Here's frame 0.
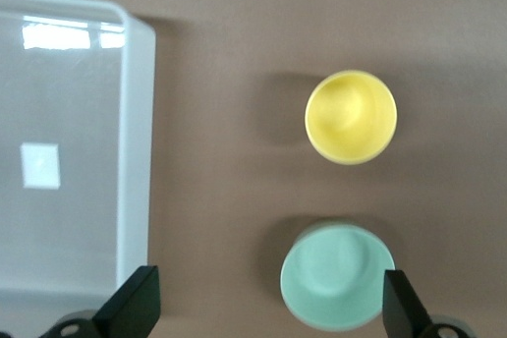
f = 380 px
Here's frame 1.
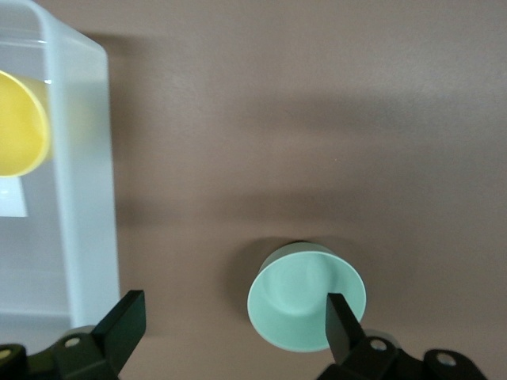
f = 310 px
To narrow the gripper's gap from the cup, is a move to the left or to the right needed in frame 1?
left
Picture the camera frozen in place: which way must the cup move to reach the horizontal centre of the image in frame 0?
left
